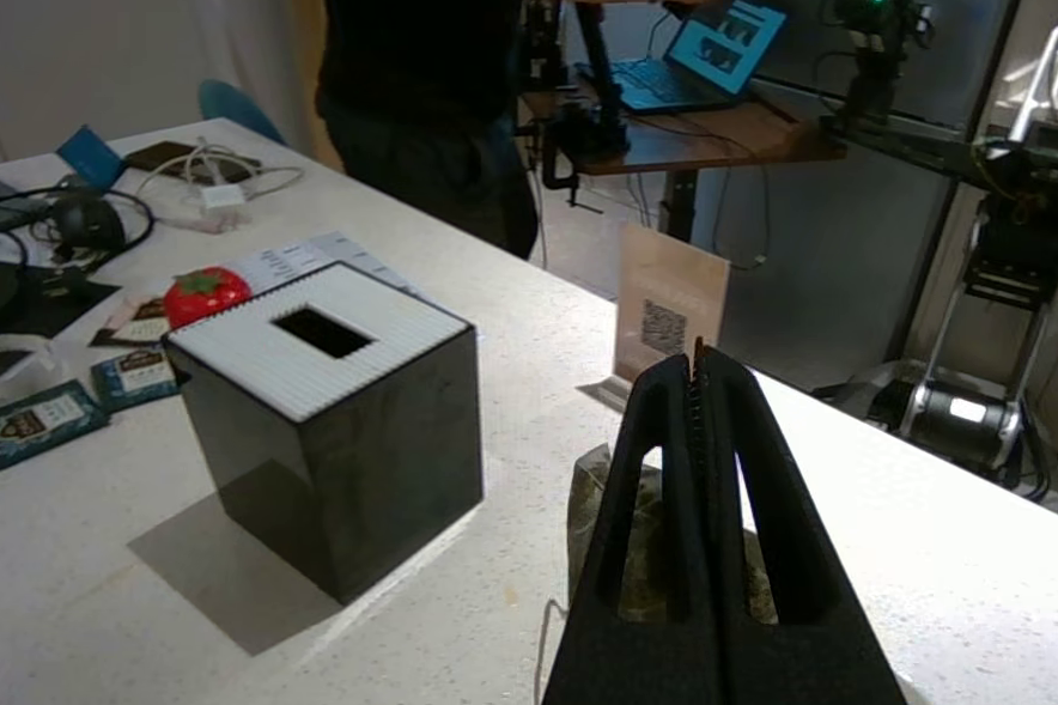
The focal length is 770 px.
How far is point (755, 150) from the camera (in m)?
1.357
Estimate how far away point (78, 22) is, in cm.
182.8
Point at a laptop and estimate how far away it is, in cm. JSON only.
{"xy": [699, 79], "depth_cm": 161.3}
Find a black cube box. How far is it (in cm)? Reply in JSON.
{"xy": [326, 372], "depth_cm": 44.9}
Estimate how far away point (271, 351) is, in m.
0.465
